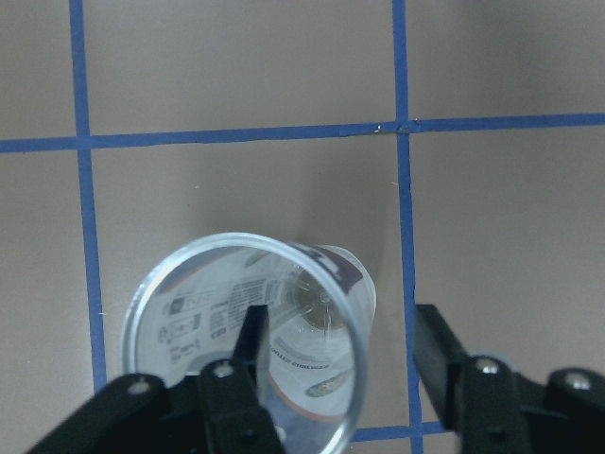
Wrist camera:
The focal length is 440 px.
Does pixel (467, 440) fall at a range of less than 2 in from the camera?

No

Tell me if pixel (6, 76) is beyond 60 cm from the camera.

No

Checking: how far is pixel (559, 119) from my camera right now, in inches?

Around 13.9 in

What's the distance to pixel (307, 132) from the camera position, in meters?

Around 0.339 m

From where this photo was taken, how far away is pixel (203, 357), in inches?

Around 7.5 in

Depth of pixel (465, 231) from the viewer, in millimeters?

Around 348 mm

